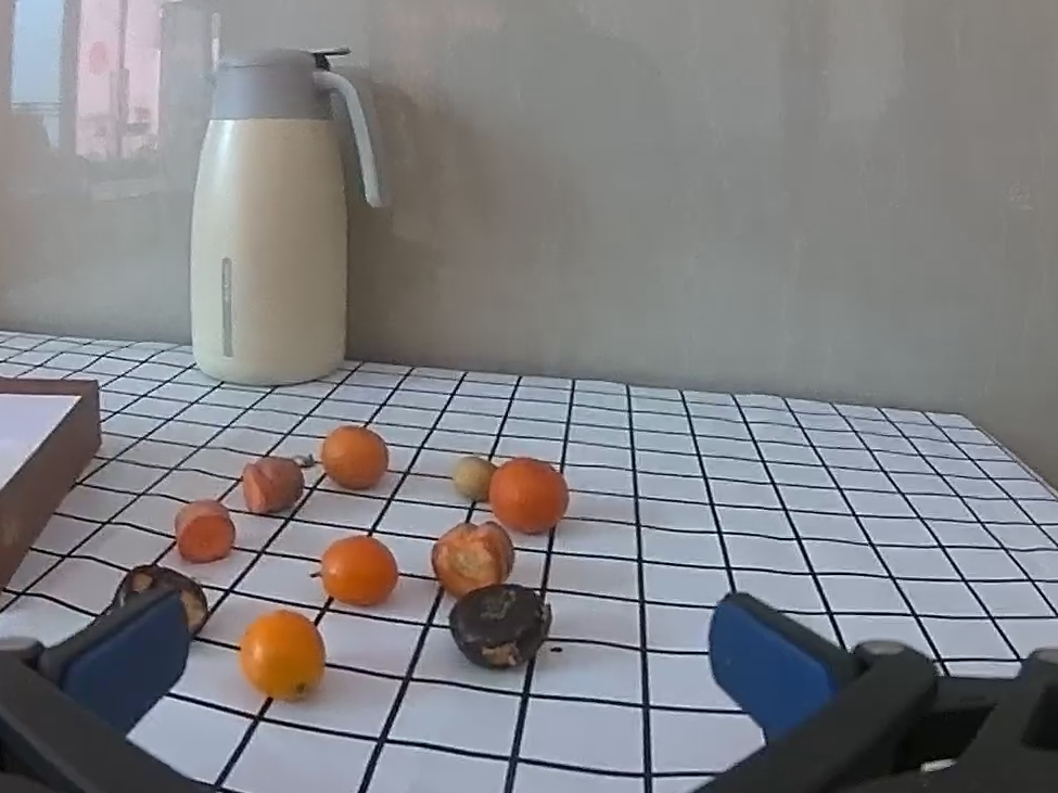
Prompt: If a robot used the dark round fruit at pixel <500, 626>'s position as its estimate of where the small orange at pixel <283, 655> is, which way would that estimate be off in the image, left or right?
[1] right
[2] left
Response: 1

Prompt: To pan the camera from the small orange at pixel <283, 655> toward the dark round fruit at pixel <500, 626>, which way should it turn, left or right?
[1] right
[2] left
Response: 1

